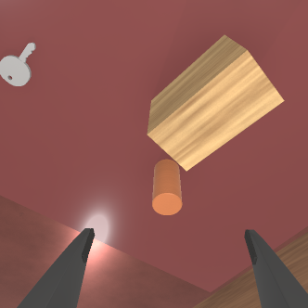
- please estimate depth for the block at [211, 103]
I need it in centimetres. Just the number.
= 17.0
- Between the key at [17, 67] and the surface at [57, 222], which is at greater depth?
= surface at [57, 222]
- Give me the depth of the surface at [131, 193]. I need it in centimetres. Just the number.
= 30.6
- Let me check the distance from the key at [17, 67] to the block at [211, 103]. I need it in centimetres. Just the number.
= 17.5
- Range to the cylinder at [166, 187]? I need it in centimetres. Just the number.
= 23.7
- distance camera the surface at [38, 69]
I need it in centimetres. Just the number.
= 23.2
